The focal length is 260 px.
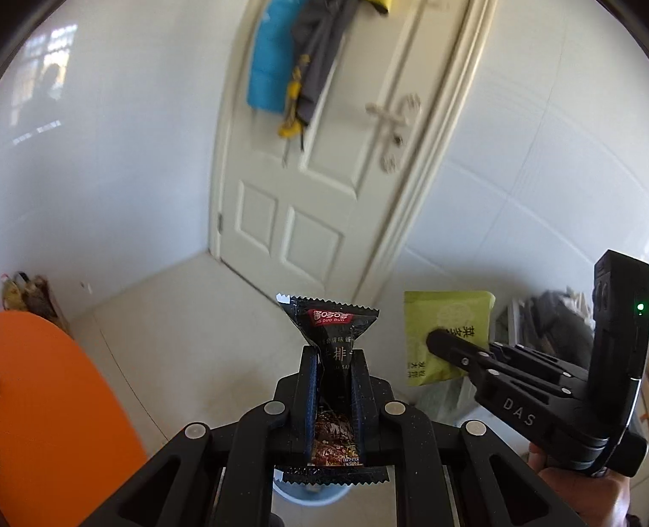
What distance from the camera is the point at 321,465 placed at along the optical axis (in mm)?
66

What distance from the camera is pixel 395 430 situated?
0.060 metres

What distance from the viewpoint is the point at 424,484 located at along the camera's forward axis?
0.122 ft

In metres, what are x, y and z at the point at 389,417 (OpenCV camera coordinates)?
(0.018, 0.042, 0.063)

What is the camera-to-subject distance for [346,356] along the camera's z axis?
98 mm

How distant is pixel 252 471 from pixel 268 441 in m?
0.013

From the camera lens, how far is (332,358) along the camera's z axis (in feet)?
0.323

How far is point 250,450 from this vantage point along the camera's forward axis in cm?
5.0

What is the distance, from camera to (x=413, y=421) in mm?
60

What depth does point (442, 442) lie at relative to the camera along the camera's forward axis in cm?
5.4

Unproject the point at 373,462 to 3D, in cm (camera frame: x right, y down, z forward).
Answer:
(1.3, 5.4, 5.6)

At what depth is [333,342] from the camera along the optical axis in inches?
3.99

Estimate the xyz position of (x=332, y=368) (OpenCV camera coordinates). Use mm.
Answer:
(3, 41, 96)

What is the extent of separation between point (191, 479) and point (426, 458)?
53mm
